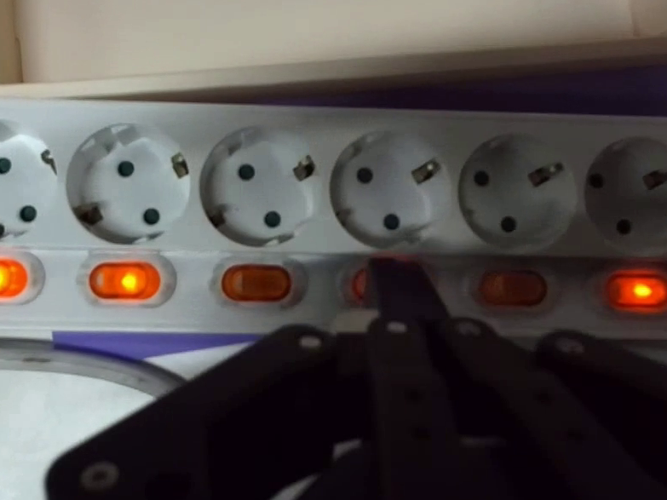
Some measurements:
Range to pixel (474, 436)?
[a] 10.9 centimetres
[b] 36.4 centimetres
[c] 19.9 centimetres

[a] 10.9 centimetres

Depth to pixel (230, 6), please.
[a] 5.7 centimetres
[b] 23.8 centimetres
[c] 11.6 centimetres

[b] 23.8 centimetres

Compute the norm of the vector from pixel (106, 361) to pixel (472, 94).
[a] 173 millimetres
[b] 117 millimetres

[a] 173 millimetres

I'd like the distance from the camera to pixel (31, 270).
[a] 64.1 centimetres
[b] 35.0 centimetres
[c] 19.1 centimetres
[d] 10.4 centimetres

[c] 19.1 centimetres

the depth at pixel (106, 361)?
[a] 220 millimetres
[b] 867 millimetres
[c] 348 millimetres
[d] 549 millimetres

[a] 220 millimetres

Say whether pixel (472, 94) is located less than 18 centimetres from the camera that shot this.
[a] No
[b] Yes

[a] No

